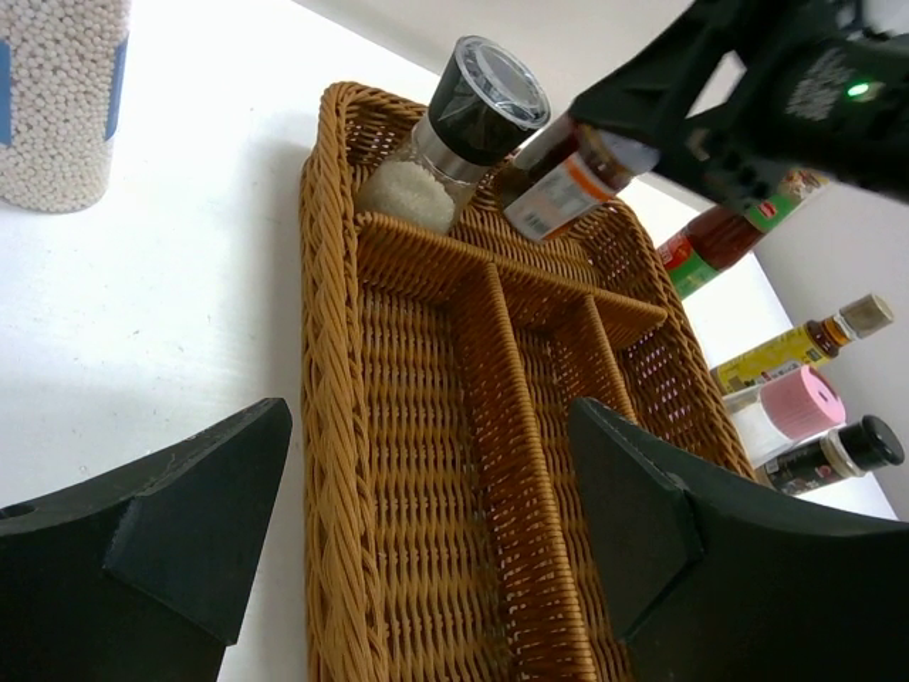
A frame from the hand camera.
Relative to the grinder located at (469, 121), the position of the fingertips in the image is lower.
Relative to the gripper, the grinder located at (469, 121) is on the right.
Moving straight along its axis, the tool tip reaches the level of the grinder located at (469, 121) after 18.7 centimeters.
